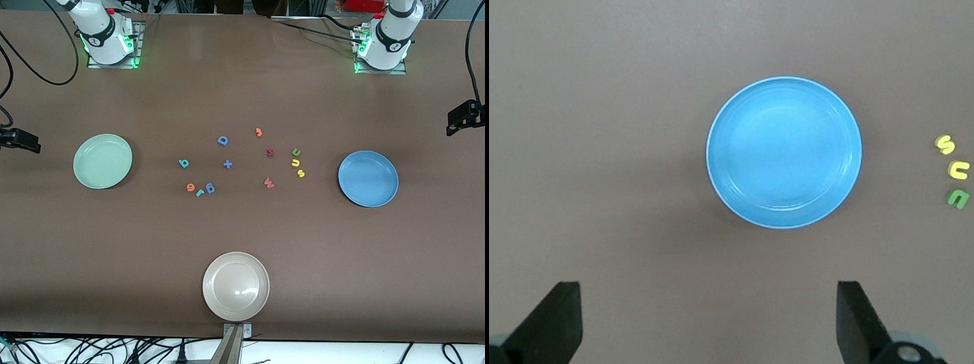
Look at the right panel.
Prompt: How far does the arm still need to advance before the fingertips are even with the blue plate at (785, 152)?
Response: approximately 15.9 inches

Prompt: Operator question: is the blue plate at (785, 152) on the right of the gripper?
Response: yep

